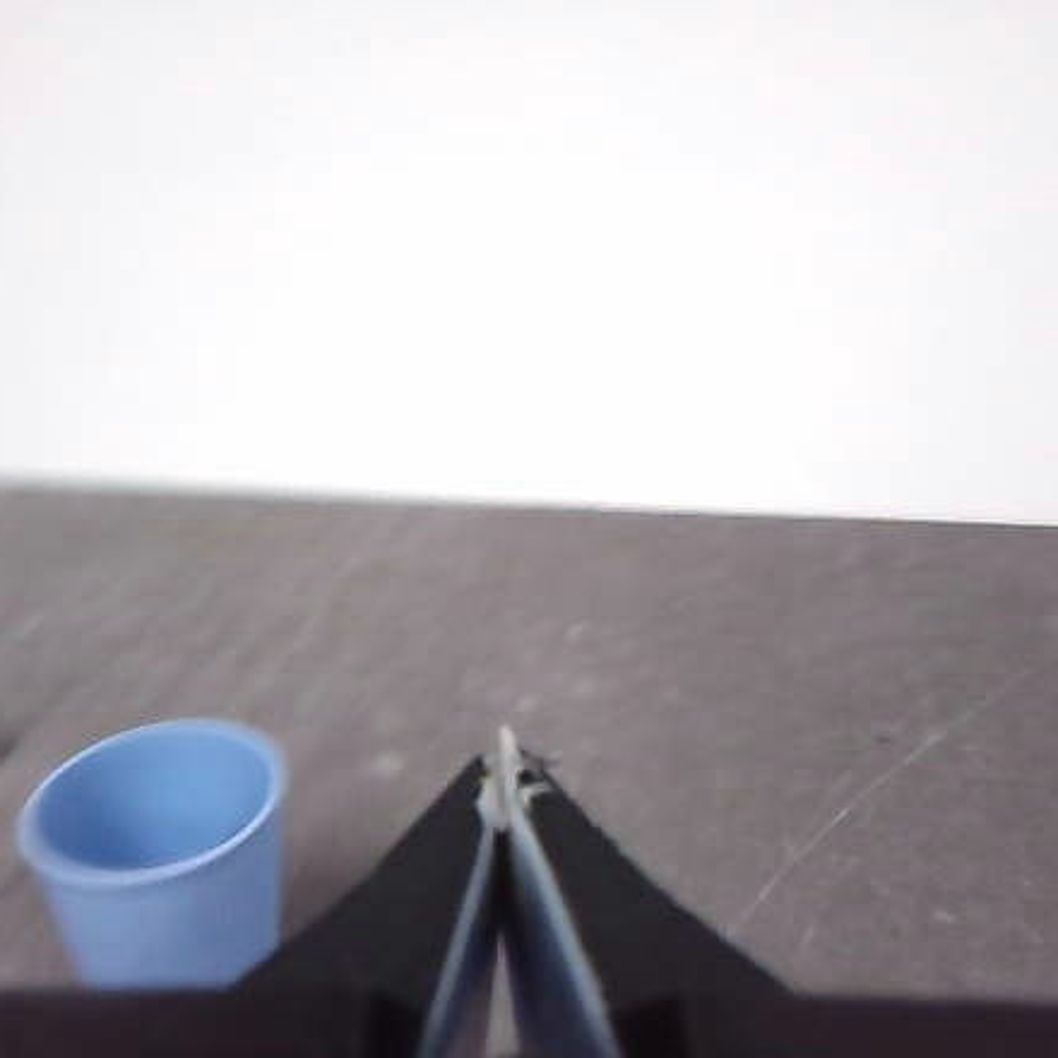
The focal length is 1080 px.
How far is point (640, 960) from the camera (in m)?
0.084
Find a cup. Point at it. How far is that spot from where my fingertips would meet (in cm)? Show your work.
Where the fingertips would meet: pixel (503, 782), depth ≈ 13.4 cm
Cup: pixel (152, 835), depth ≈ 39.0 cm
Forward = object depth − fingertip depth = 39.0 − 13.4 = 25.6 cm
Right of the fingertips ≈ -12.6 cm
Down from the fingertips ≈ 6.8 cm
Distance = √(forward² + right² + down²) = √(25.6² + (-12.6)² + 6.8²) = 29.3 cm
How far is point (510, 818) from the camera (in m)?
0.112
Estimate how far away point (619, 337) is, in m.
0.776
